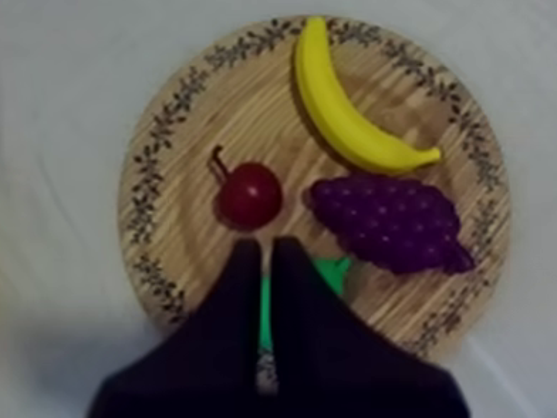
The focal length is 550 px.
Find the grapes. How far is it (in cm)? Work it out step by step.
Pixel: (391, 219)
Endpoints: (313, 214), (458, 234)
Size in the image = √((458 − 313)² + (234 − 214)²) = 146 px
Real size ≈ 11.6 cm
Depth = focal length × real size / size in the image = 550 × 11.6 / 146 = 43.7 cm
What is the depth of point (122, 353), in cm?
43.0
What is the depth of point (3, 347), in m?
0.432
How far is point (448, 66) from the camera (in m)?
0.482
